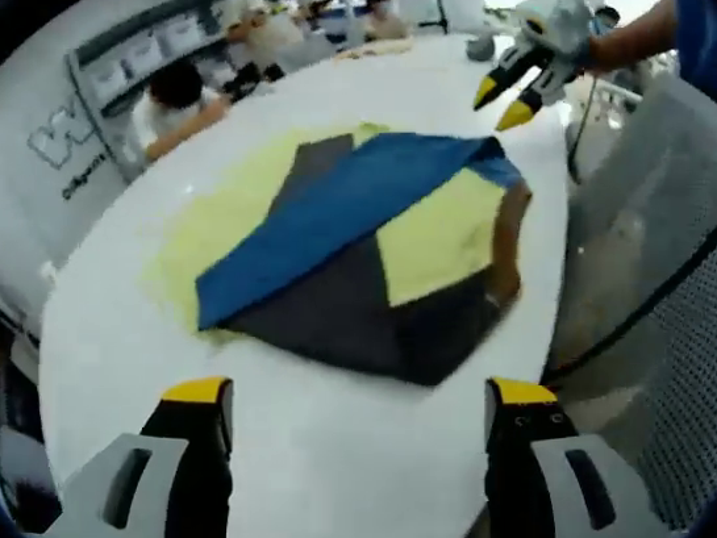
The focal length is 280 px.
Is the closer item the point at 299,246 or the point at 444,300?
the point at 444,300

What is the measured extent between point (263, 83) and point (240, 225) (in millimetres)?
953

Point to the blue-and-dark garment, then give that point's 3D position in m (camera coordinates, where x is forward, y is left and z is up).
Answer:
(366, 240), at (0.237, -0.007, 0.025)

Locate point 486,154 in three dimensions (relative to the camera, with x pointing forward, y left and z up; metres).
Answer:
(0.275, -0.145, 0.129)

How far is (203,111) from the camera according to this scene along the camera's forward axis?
878mm

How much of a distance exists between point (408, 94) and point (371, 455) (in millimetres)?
588

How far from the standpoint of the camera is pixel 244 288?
230mm

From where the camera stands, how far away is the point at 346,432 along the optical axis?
0.15m

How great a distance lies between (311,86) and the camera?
0.78m

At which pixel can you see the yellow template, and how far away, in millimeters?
(213, 225), 328 millimeters

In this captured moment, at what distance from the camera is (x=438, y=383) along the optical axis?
15.1 cm

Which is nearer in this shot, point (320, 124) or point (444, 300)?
point (444, 300)

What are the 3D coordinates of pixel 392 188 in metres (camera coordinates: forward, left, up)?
(0.273, -0.034, 0.081)

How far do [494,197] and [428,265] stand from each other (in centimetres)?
9.9

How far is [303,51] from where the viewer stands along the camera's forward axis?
1.23 m

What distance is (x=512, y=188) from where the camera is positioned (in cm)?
22.2

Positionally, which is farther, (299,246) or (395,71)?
(395,71)

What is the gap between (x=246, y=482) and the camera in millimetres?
133

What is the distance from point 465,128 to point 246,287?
1.128 feet
